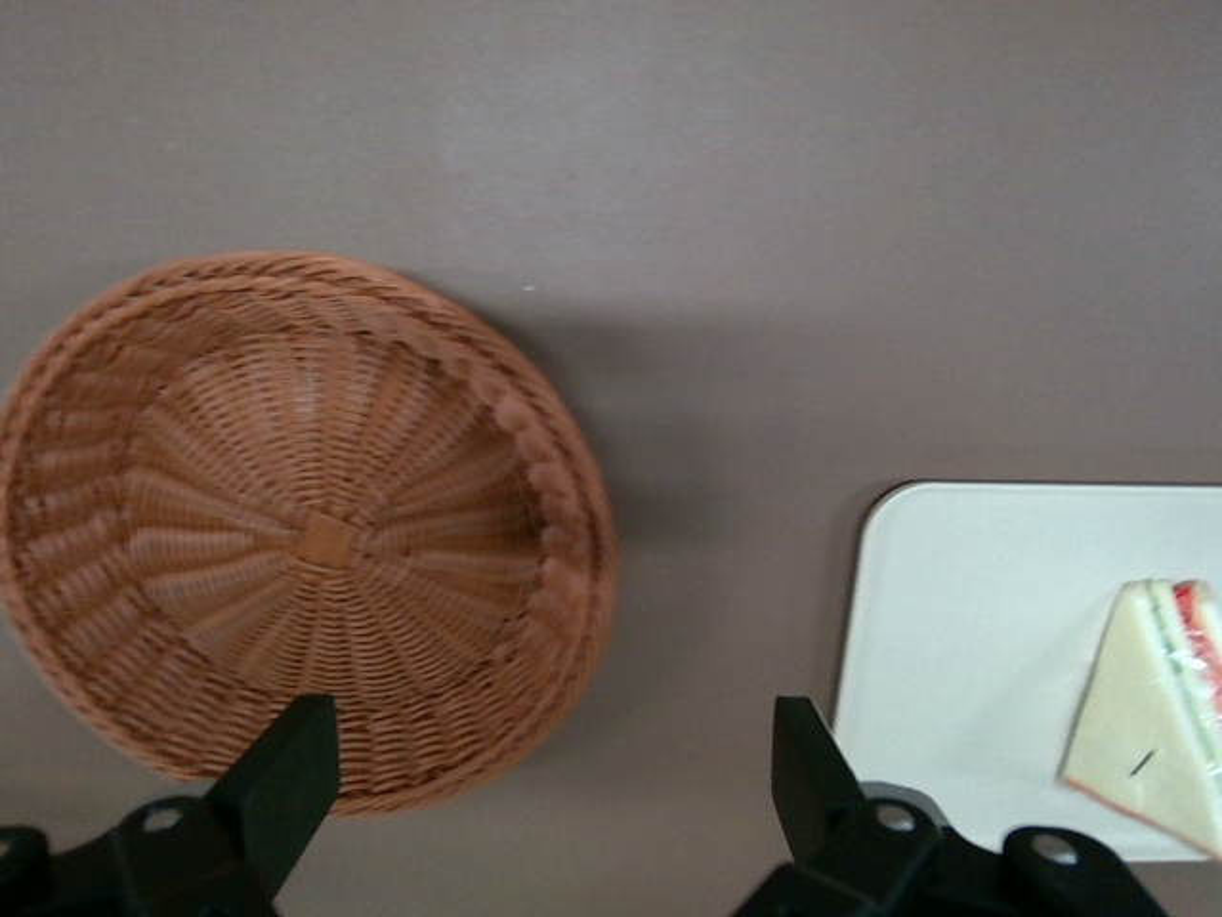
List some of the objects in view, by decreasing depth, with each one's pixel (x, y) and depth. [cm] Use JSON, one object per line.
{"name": "white tray", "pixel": [978, 616], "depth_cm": 43.8}
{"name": "sandwich", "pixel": [1146, 740], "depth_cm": 41.5}
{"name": "brown wicker basket", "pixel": [233, 488], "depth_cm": 37.9}

